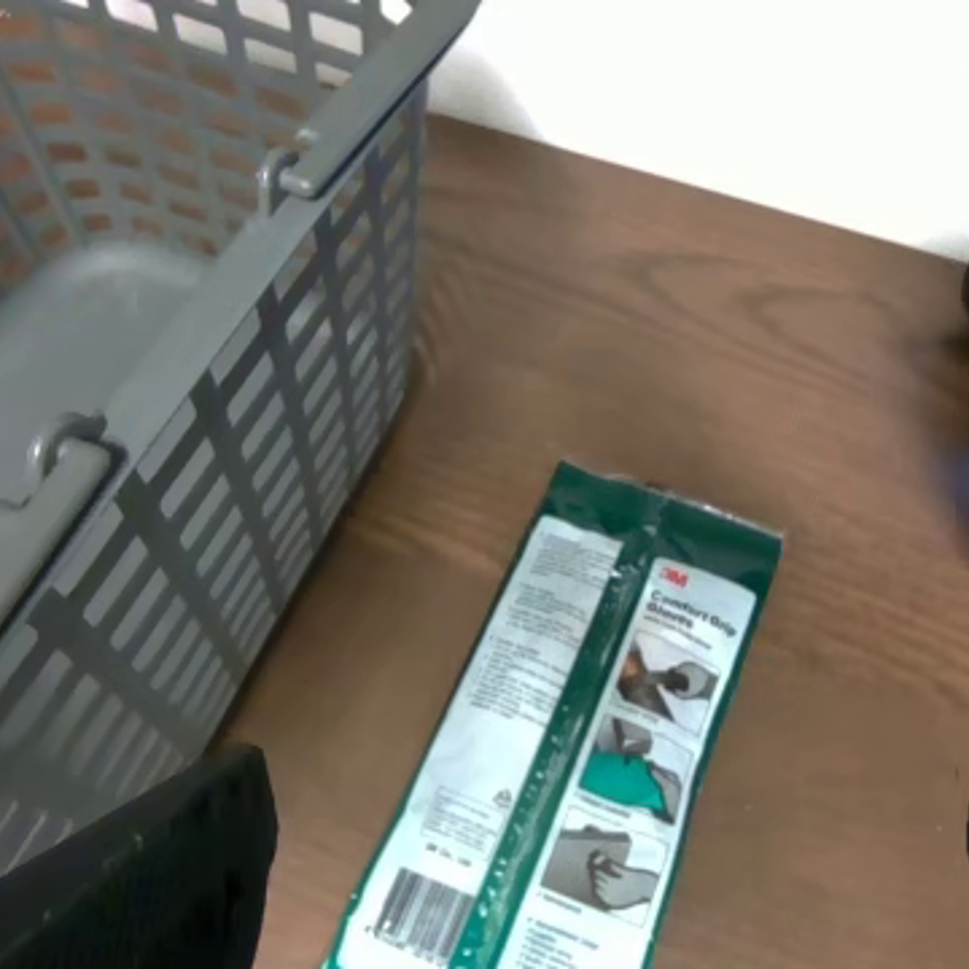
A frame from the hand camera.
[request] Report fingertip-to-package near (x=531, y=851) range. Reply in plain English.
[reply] I'd put it at 34.5 cm.
